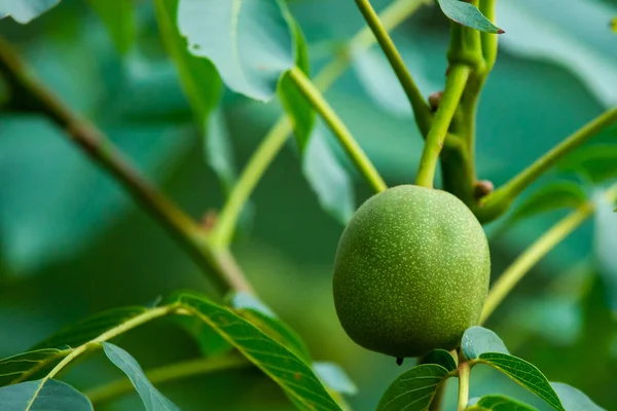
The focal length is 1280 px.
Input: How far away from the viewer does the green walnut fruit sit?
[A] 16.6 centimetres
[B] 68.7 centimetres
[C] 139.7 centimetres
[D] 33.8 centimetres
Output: D
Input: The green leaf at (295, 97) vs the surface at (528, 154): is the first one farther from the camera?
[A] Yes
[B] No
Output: B
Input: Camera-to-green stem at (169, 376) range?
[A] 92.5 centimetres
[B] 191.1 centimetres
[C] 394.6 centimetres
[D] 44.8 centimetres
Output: D
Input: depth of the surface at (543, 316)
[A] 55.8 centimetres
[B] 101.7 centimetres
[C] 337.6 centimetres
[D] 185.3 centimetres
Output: A
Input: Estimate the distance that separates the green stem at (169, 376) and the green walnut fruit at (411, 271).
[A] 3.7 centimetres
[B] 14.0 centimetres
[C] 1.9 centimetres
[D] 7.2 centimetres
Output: B
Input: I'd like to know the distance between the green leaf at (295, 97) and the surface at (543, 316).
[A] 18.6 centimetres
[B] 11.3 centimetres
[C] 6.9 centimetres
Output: A
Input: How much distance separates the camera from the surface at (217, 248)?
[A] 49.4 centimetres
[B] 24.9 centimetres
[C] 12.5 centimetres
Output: A
